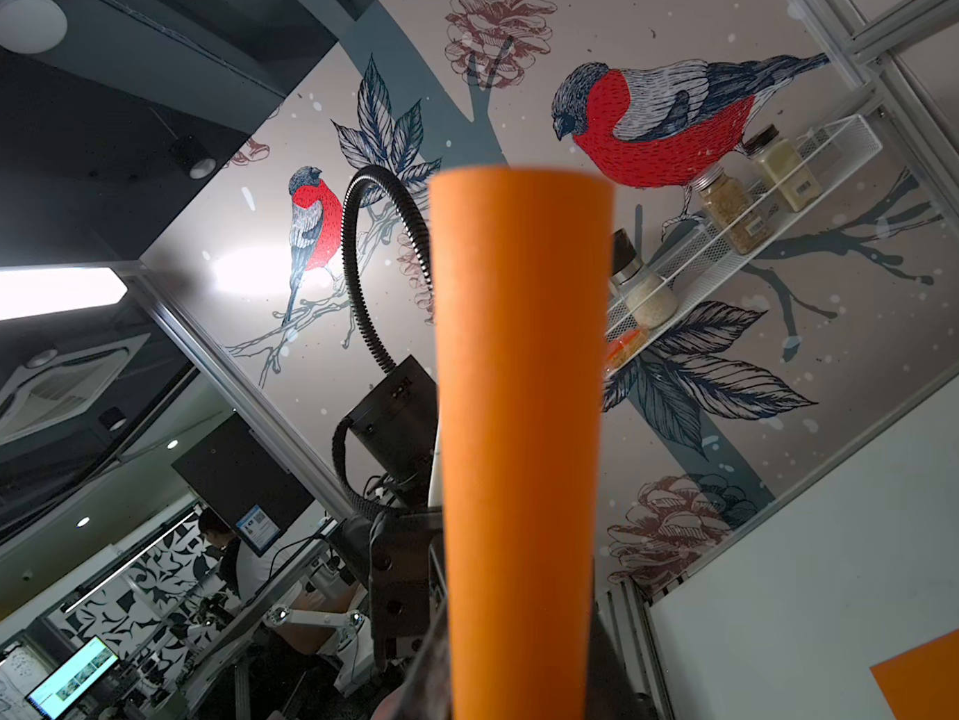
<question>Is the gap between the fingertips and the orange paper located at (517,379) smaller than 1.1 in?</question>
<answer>No.</answer>
